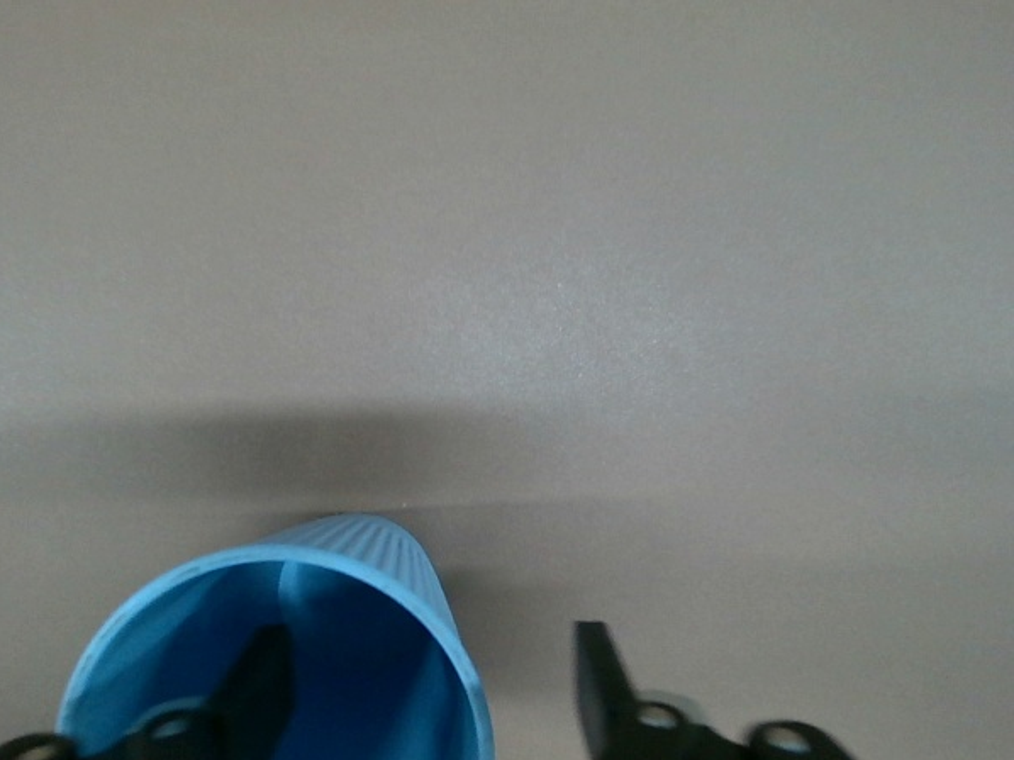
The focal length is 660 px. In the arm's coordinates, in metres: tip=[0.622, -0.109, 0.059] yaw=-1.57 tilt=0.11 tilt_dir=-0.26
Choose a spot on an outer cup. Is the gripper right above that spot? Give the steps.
Outer cup: pixel (387, 737)
Where the gripper would land: (437, 589)
Gap right in the picture ≈ -0.014 m
Gap up in the picture ≈ -0.035 m
Picture right, in the arm's axes = (cos(yaw), sin(yaw)) = (cos(-1.57), sin(-1.57)) = (0.001, -1.000)
Picture up, in the arm's axes = (-sin(yaw), cos(yaw)) = (1.000, 0.001)
Move = gap right × picture right + gap up × picture up = -0.014 × (0.001, -1.000) + (-0.035) × (1.000, 0.001) = (-0.035, 0.014) m
New position = tip + move = (0.622, -0.109) + (-0.035, 0.014) = (0.587, -0.095) m
Length of the move = √((-0.035)² + 0.014²) = 0.038 m
Lined up (within 0.02 m)? 0.038 ≥ 0.02, so no
